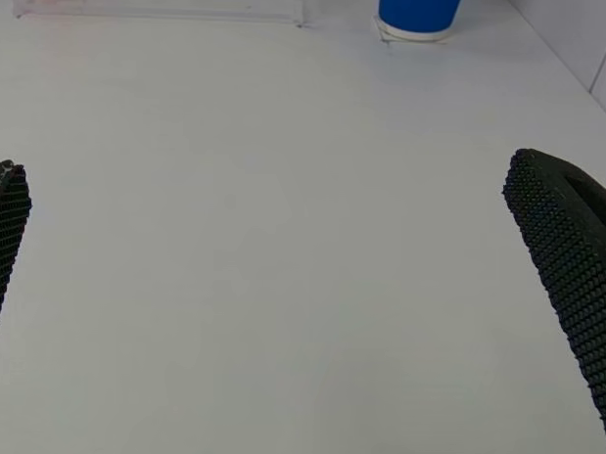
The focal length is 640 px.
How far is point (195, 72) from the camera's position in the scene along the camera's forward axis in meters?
0.439

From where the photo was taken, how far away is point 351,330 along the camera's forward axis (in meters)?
0.281

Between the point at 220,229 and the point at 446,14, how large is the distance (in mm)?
292

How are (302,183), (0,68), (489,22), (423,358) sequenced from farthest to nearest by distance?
(489,22), (0,68), (302,183), (423,358)

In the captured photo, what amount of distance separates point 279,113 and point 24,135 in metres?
0.159

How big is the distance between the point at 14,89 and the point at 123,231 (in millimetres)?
165

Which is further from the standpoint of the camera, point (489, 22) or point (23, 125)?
point (489, 22)

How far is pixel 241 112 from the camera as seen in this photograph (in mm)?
406

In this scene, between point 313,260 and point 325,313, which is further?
point 313,260

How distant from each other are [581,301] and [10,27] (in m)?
0.485

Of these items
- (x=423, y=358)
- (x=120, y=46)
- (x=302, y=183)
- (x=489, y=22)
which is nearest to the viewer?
(x=423, y=358)

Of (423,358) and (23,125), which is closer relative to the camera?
(423,358)

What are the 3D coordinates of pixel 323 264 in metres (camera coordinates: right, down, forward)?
(0.009, 0.018, 0.309)

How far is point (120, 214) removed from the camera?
31.9 cm

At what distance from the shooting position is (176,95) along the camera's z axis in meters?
0.413

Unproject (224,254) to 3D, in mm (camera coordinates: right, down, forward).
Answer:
(-38, 13, 306)

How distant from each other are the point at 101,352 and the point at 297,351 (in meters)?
0.080

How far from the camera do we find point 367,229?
0.332m

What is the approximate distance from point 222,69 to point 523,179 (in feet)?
1.161

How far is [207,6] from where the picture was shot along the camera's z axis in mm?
520

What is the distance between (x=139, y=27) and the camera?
486 millimetres

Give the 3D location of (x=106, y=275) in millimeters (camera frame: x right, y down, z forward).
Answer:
(-91, 22, 286)

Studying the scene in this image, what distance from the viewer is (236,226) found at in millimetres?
323
